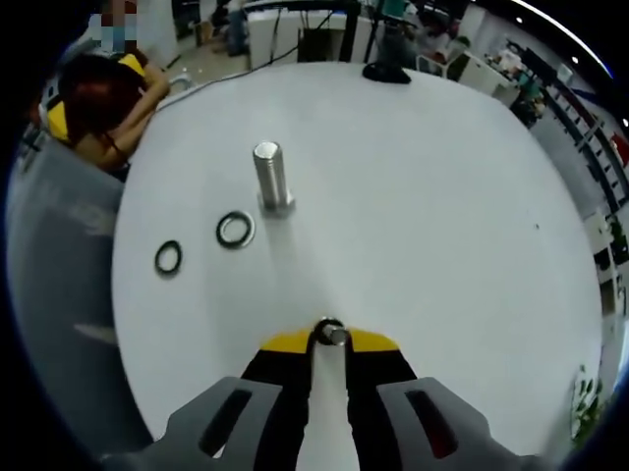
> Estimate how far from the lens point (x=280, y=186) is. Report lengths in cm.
Around 14.7cm
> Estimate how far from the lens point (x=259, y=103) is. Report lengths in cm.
Around 24.7cm
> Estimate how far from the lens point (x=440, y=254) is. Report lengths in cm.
Around 17.3cm
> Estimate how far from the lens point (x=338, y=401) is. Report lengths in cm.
Around 11.9cm
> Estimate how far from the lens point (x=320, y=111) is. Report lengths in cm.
Around 24.4cm
